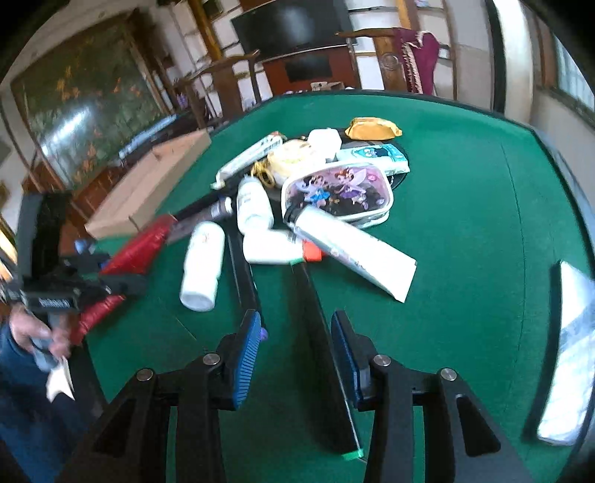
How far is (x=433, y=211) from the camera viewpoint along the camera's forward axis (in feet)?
0.616

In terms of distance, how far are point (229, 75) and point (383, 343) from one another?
1.132m

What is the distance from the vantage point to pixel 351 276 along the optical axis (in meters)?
0.170

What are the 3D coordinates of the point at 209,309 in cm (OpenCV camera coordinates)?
(-7.1, 4.5, 18.0)

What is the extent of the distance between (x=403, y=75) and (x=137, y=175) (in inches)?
46.18

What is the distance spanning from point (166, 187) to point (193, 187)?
0.061m

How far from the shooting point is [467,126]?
285 millimetres

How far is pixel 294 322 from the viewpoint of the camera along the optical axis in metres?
0.158

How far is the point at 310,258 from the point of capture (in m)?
0.179

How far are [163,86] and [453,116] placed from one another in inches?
142.91

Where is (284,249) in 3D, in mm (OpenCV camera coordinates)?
(-7, -5, 179)

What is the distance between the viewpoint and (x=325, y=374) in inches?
4.76

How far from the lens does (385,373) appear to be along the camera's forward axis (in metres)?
0.065

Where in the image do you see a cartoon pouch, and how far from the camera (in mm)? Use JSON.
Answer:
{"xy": [337, 193], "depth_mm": 190}

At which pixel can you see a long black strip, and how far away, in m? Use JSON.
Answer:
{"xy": [324, 357], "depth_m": 0.128}

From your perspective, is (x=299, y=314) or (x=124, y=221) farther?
(x=124, y=221)

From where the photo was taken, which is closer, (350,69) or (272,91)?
(350,69)

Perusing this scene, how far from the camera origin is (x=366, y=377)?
6.7 centimetres

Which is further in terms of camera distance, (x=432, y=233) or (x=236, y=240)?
(x=236, y=240)
